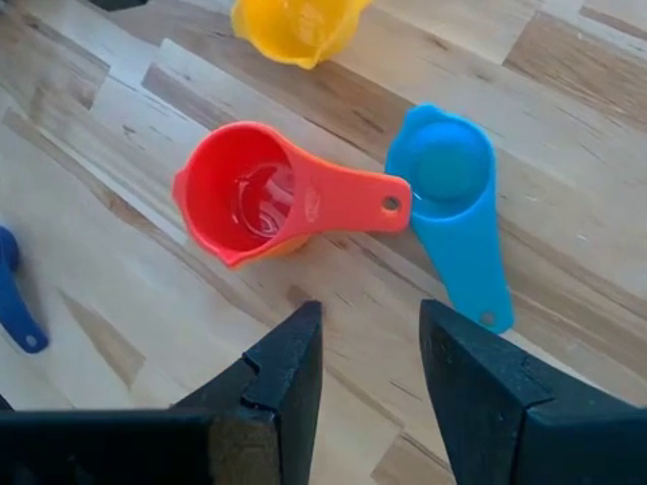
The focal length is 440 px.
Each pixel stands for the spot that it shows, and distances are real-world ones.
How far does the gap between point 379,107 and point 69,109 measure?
29.0 cm

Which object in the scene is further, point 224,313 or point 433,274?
point 224,313

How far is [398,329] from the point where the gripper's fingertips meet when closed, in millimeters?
181

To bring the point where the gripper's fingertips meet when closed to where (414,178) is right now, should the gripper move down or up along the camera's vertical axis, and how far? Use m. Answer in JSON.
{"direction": "up", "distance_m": 0.057}

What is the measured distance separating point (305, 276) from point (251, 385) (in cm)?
24.4

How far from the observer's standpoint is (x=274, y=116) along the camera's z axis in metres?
0.322

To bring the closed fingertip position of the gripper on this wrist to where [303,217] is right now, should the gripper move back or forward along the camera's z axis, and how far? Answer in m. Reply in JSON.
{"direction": "forward", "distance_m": 0.139}

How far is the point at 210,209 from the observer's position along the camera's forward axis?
29.3cm

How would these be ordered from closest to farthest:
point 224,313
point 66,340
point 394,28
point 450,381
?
point 450,381, point 394,28, point 224,313, point 66,340

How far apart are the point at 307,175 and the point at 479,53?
0.445 feet

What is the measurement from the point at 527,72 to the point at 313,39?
0.144 meters

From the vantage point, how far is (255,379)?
6.6 cm

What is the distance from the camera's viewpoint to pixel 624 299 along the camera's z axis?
236 millimetres

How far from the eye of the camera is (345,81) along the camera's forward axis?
30.2cm

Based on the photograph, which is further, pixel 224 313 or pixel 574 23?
pixel 224 313

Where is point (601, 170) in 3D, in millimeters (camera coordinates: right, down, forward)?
(159, -41, 242)

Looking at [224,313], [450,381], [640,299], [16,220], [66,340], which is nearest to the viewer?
[450,381]

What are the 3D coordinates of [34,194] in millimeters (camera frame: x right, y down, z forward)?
(-270, -44, 411)

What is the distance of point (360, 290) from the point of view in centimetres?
29.2

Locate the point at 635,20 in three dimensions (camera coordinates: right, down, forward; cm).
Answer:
(17.6, -12.5, 23.9)

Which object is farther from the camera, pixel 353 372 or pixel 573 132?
pixel 353 372

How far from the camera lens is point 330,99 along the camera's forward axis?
306 millimetres

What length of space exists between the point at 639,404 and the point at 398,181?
0.608 ft

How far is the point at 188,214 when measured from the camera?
0.277 metres

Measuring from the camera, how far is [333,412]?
0.970 ft

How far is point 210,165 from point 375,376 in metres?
0.176

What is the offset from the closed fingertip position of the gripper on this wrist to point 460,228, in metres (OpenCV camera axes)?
(0.064, -0.027, 0.136)
